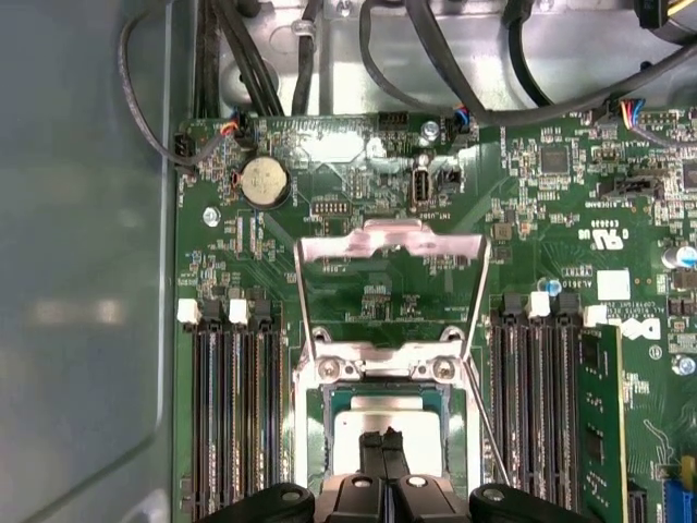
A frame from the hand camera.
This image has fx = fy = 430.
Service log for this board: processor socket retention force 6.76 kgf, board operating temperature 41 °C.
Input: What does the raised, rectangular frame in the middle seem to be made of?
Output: Metal
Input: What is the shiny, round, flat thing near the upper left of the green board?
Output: A coin cell battery
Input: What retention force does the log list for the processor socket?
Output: 6.76 kgf
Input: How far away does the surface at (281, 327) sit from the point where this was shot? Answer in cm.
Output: Approx. 18.2 cm
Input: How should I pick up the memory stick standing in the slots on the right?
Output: Hold it by its edges, after opening the slot's clips
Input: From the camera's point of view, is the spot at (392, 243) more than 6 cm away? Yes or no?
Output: Yes
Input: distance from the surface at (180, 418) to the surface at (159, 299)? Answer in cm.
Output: Approx. 5.1 cm
